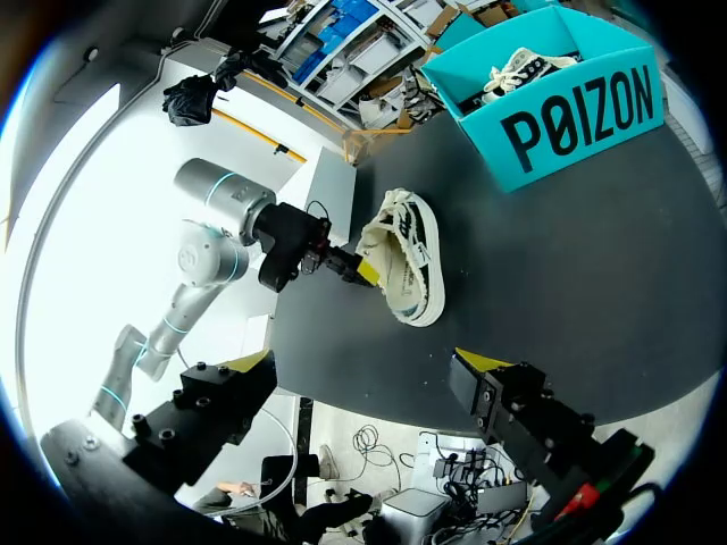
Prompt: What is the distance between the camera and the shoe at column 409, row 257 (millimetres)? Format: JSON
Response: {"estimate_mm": 329}

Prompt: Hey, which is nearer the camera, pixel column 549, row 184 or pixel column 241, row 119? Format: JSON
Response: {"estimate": "pixel column 549, row 184"}

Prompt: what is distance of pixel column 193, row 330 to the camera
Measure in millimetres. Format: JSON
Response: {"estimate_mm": 1230}

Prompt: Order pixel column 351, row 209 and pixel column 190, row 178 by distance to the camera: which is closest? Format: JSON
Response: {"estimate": "pixel column 190, row 178"}

